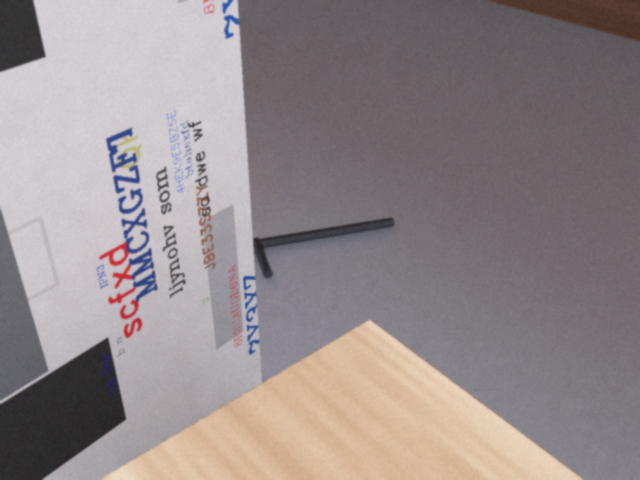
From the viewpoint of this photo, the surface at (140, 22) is 119 mm away.
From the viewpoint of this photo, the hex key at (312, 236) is 258 mm away.
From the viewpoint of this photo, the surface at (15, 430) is 133 mm away.
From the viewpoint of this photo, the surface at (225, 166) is 147 mm away.
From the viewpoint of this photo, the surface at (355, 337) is 138 mm away.
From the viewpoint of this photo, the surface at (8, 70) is 105 mm away.
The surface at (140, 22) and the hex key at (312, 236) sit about 145 mm from each other.
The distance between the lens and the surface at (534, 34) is 414 mm.
